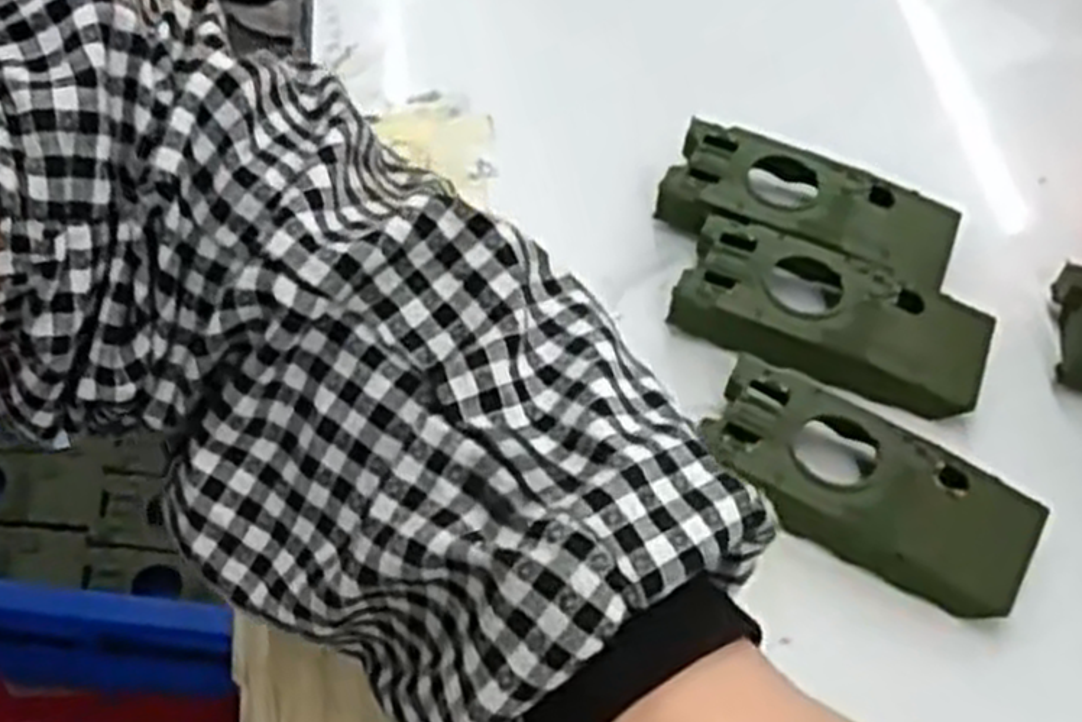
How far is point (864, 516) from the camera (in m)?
0.352
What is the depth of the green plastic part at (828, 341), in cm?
39.7
